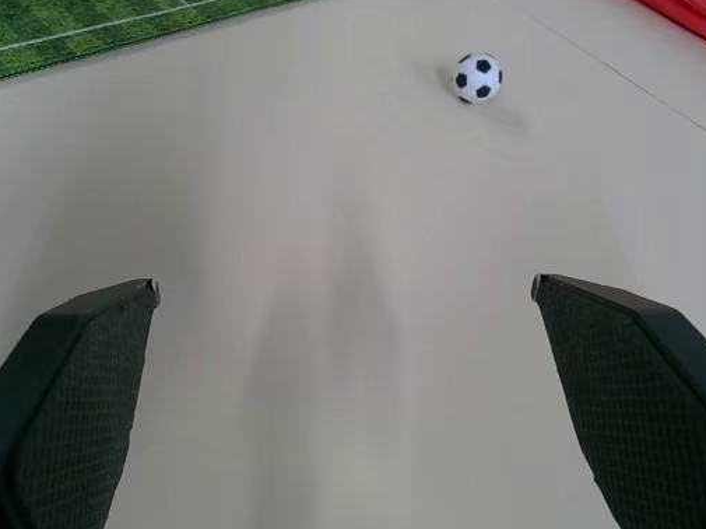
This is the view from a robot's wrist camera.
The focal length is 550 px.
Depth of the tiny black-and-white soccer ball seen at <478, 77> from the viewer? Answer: I'd estimate 26.6cm.
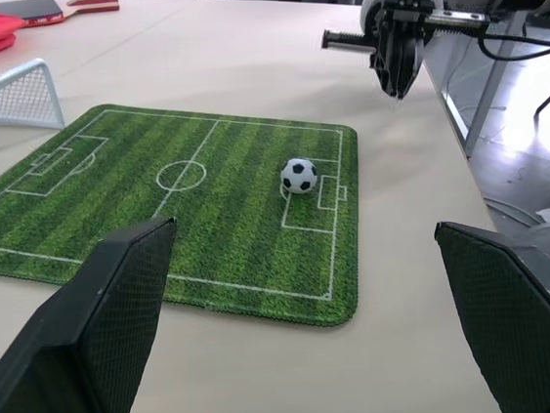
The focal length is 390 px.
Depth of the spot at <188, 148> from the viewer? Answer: I'd estimate 29.2cm.
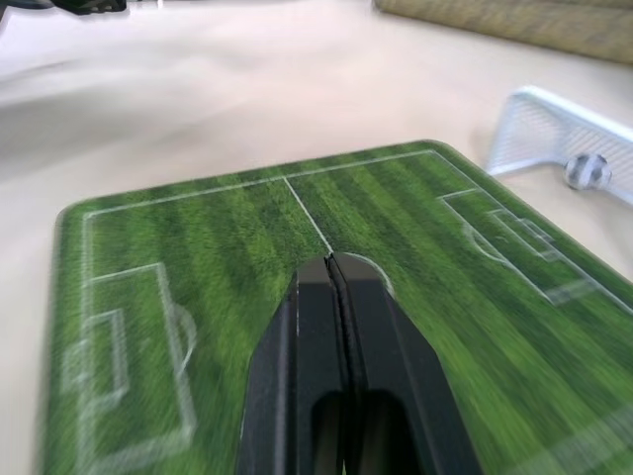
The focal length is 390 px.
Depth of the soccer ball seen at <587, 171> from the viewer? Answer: I'd estimate 21.5cm.
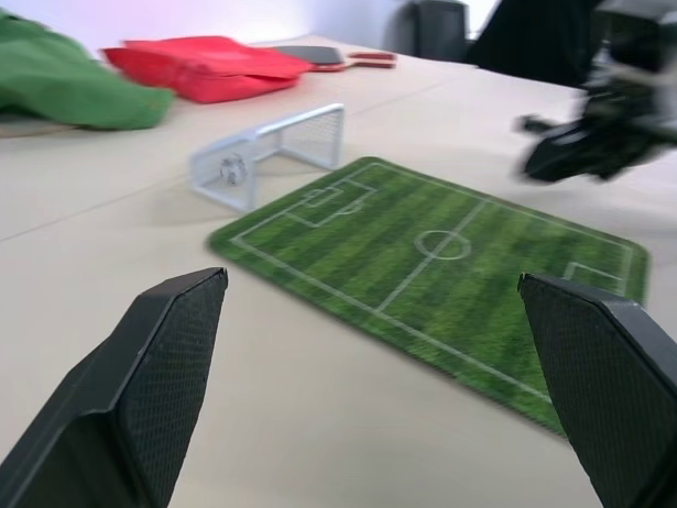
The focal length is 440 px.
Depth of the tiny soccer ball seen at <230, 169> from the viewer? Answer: I'd estimate 32.1cm.
